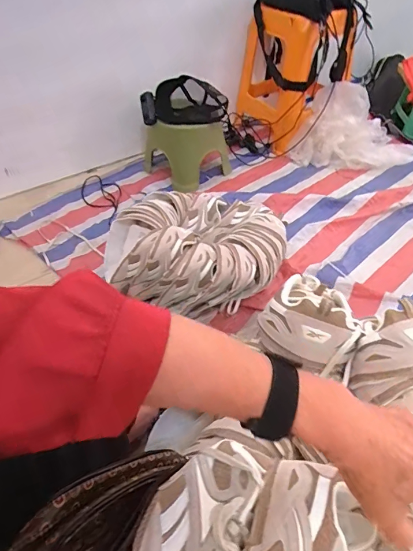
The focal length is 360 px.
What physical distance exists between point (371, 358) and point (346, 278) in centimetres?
65.6

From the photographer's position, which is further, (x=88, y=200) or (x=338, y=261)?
(x=88, y=200)

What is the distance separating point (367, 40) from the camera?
150.6 centimetres

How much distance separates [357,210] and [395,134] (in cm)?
68.8

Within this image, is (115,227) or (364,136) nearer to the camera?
(115,227)

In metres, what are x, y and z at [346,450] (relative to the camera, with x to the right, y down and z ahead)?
(0.097, 0.121, 0.249)

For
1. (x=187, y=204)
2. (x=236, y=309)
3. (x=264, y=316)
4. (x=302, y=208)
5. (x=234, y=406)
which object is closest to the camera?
(x=234, y=406)

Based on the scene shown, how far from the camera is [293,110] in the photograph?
1.523 m

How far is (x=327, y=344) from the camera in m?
0.491

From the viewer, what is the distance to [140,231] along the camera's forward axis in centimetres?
113.9

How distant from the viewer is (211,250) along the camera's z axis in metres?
0.942

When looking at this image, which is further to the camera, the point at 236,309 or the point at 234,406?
the point at 236,309

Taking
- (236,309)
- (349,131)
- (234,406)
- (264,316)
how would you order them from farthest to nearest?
(349,131), (236,309), (264,316), (234,406)

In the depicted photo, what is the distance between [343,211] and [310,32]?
629 millimetres

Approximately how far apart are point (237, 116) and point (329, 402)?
161.8 cm

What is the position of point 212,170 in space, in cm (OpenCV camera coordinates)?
(2.6, -47.4, 165.3)

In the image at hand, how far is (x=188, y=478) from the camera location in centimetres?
35.6

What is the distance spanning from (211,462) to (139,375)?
0.181 meters

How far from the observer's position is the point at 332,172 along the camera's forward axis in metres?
1.531

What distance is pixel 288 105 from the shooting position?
1522 millimetres

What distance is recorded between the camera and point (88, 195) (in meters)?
1.667

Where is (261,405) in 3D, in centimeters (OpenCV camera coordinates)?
(3.8, 8.9, 24.9)

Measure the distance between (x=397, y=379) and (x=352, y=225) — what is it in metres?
0.911
